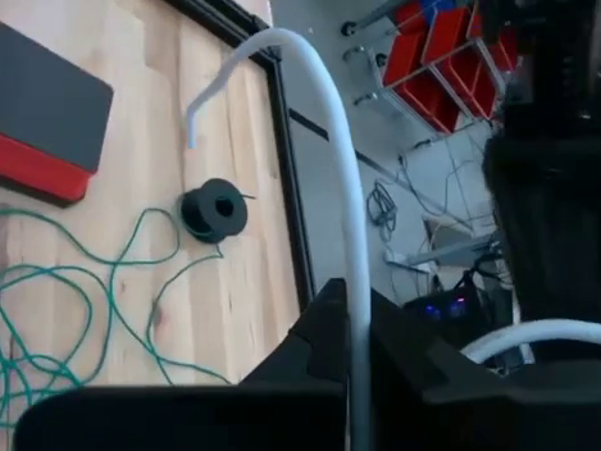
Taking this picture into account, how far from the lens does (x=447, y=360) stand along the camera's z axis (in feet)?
0.21

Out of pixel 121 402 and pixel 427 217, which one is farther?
pixel 427 217

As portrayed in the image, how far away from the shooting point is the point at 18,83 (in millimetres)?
305

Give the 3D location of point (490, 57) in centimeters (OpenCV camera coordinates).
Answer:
(131.6, -116.8, 282.1)

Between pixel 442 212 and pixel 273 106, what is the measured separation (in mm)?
3492

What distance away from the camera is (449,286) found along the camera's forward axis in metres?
3.16

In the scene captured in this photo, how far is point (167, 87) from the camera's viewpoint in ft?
1.65

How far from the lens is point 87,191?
380 millimetres

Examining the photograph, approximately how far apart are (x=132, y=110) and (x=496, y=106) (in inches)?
137.54

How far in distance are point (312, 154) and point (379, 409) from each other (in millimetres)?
2294

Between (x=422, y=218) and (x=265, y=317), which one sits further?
(x=422, y=218)

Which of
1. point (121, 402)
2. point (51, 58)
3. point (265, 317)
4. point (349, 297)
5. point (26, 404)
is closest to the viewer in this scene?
point (121, 402)

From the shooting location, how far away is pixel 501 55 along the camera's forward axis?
9.348 ft

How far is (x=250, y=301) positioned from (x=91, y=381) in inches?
7.98

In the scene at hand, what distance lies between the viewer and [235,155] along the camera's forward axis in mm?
564

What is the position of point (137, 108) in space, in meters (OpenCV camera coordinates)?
(-0.177, -0.128, 0.456)

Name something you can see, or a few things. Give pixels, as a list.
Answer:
- white cord (351, 279)

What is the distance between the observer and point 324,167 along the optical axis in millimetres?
2407
